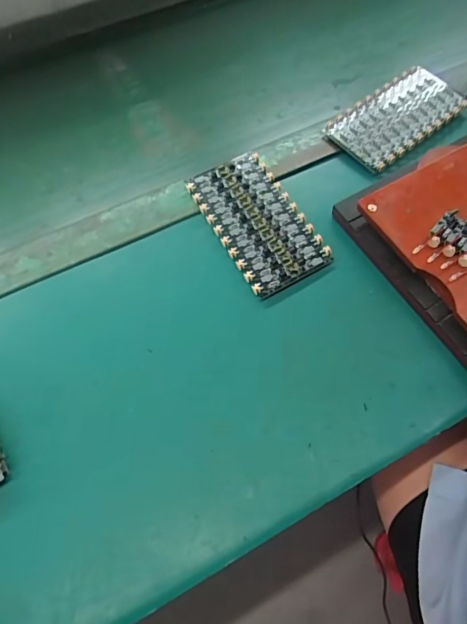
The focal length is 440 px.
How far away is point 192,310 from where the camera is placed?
1.402ft

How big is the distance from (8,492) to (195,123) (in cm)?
42.5

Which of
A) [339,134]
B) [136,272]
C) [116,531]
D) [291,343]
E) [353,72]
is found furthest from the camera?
[353,72]

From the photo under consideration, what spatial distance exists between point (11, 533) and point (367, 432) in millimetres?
289

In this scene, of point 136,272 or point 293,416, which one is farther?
point 136,272

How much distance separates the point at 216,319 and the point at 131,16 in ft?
1.604

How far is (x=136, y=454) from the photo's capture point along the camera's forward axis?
14.49 inches

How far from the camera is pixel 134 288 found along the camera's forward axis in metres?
0.444

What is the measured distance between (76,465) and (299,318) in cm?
22.6

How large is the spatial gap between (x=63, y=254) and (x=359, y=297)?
0.973 ft

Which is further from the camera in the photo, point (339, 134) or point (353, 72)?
point (353, 72)

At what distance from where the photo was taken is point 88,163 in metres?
0.537

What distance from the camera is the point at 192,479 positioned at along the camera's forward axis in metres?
0.356

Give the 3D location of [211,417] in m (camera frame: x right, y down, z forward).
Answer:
(-0.017, 0.090, 0.376)

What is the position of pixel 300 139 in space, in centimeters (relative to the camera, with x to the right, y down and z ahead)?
(7.9, -19.8, 51.2)

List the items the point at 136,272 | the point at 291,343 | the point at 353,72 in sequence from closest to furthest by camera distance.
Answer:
the point at 291,343 < the point at 136,272 < the point at 353,72

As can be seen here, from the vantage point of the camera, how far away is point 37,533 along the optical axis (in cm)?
35.1

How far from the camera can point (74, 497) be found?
360 millimetres

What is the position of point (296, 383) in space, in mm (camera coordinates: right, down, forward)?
(56, 64, 383)

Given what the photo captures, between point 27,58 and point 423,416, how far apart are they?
2.178 feet

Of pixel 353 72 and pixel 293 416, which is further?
pixel 353 72

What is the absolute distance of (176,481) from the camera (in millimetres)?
357

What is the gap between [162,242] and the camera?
466 millimetres
